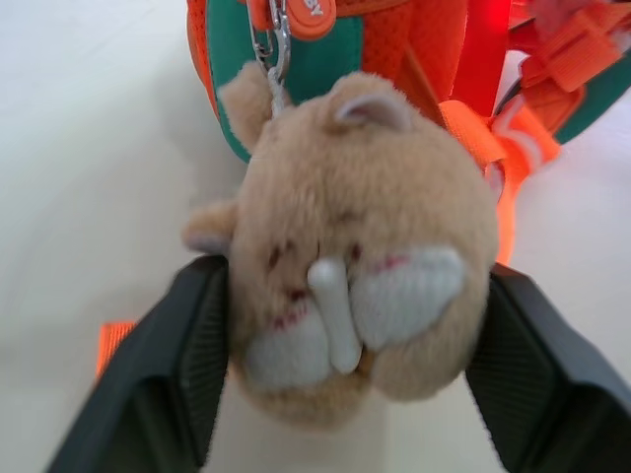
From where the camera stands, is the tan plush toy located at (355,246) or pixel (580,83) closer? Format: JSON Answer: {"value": "tan plush toy located at (355,246)"}
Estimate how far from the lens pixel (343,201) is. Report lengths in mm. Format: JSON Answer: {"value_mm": 77}
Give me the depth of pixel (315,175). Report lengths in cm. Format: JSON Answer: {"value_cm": 7.8}
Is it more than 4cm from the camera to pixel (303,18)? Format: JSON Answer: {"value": true}
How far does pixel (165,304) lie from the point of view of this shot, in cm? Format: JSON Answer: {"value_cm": 7.0}
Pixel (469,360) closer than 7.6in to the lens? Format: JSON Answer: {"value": true}
